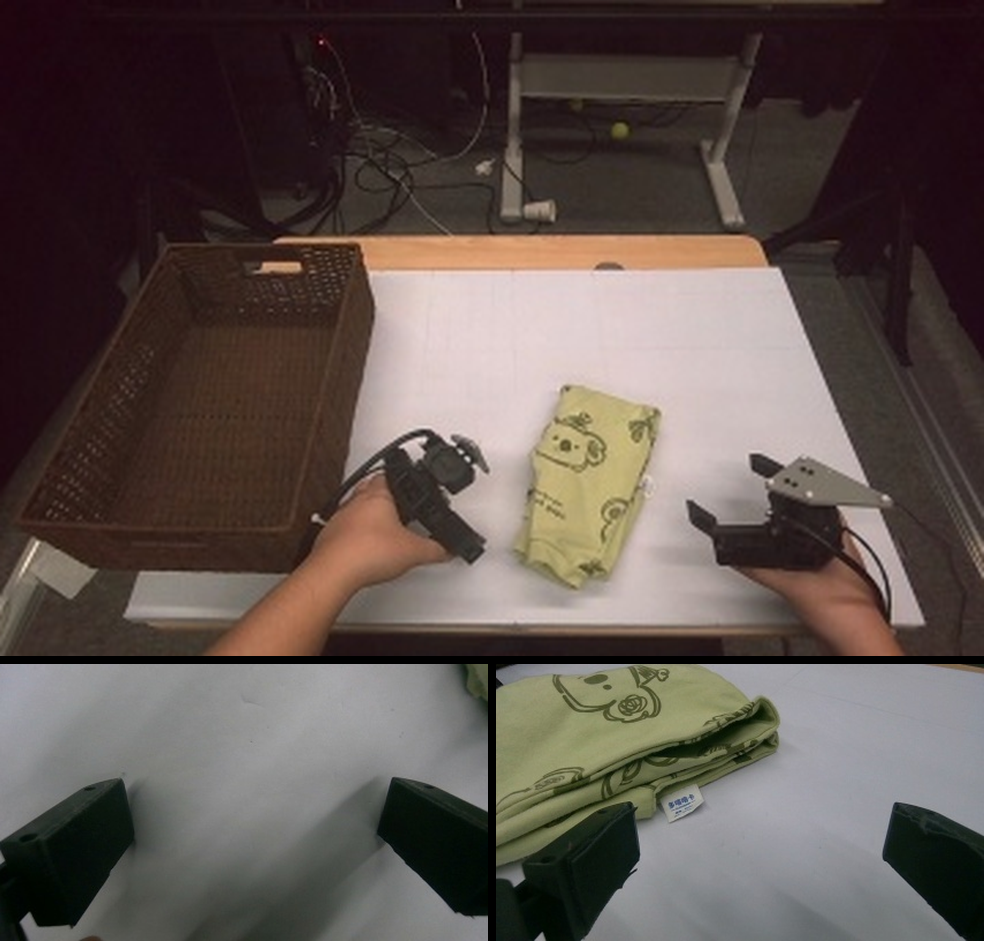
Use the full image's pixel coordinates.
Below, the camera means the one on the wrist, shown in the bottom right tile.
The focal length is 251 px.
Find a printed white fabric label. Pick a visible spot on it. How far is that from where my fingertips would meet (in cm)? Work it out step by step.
Where the fingertips would meet: at (759, 817), depth ≈ 11.2 cm
Printed white fabric label: at (682, 803), depth ≈ 15.8 cm
Ahead = object depth - fingertip depth = 15.8 - 11.2 = 4.6 cm
Right of the fingertips ≈ -4.4 cm
Down from the fingertips ≈ -0.6 cm
Total distance = √(ahead² + right² + down²) = √(4.6² + (-4.4)² + (-0.6)²) = 6.4 cm
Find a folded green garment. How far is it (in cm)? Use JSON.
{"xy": [611, 738], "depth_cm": 15.4}
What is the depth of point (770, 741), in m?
0.19
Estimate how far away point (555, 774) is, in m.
0.14
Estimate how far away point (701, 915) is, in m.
0.11
